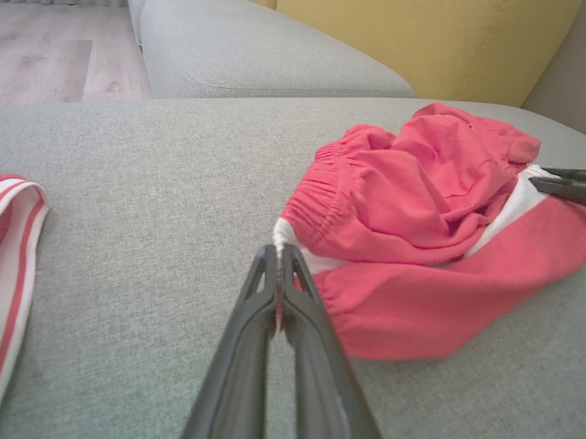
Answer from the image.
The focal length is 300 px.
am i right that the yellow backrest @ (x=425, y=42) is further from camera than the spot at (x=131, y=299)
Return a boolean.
true
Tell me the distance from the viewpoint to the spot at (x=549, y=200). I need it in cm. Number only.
23.7
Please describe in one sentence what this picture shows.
A gripper holds the edge of a crumpled red and white piece of fabric on a grey upholstered surface, with a yellow cushion behind and part of a striped fabric item at the left.
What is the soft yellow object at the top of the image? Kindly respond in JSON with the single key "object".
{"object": "cushion or backrest"}
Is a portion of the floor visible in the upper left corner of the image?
Yes, it is visible.
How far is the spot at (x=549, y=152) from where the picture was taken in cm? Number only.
45.5
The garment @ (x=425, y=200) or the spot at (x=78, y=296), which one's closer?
spot at (x=78, y=296)
